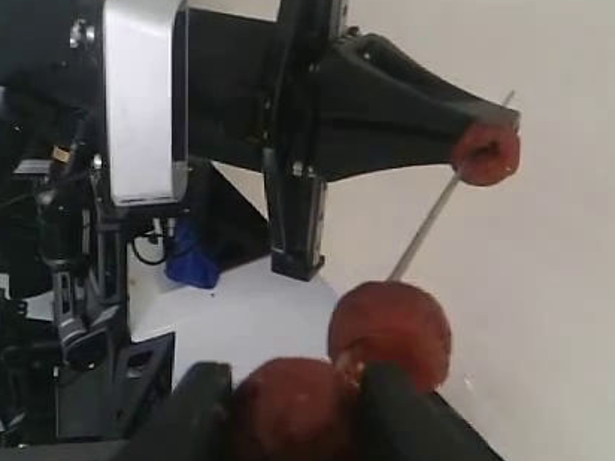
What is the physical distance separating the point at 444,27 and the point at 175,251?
83.6 centimetres

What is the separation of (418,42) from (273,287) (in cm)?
88.5

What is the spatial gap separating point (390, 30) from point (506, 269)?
0.797 feet

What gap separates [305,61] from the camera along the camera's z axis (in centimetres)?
27.7

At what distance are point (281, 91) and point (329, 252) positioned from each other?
0.49 m

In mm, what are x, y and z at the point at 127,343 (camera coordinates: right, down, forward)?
(-329, 208, 1351)

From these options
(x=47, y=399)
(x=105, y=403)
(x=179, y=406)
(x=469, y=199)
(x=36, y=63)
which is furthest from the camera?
(x=47, y=399)

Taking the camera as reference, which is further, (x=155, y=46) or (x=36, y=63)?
(x=36, y=63)

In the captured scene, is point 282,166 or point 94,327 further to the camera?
point 94,327

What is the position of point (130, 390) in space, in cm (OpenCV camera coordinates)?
(-32.9, 29.7, 137.7)

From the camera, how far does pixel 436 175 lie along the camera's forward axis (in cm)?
57.9

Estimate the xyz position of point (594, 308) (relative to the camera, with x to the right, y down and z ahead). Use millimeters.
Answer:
(167, 45, 436)

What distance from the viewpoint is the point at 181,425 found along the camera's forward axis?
0.09m

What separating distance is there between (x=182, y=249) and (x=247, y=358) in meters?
0.28

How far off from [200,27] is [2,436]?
70.21 inches

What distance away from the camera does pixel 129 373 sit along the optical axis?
136.7 centimetres

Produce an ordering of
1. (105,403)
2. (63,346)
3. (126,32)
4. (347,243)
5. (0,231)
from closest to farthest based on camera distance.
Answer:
(126,32) → (347,243) → (63,346) → (105,403) → (0,231)

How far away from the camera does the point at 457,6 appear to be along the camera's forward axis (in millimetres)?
544

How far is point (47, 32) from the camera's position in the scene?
31.8cm

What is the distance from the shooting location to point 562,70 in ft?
1.48

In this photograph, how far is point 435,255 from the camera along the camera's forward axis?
58.4cm

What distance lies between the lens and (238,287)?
55.14 inches

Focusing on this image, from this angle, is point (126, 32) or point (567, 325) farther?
point (567, 325)
